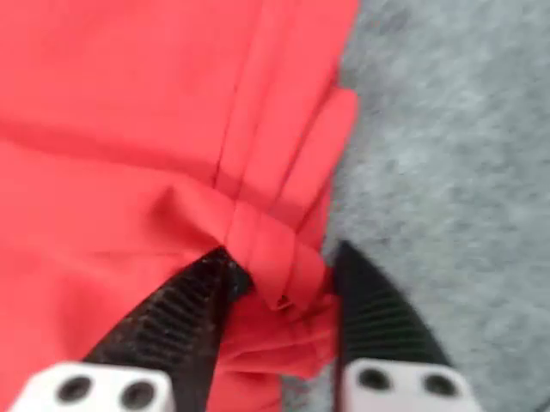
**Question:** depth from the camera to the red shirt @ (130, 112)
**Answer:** 0.110 m or so.

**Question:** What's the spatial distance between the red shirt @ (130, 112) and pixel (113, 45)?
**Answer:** Straight line: 0.018 m.

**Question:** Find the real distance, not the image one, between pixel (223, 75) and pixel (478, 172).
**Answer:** Roughly 0.086 m.

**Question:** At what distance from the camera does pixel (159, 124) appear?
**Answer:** It's 0.111 m away.

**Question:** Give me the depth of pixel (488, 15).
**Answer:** I'd say 0.111 m.

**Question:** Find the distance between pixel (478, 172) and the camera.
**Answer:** I'd estimate 0.126 m.

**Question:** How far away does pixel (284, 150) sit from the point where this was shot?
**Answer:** Around 0.111 m.

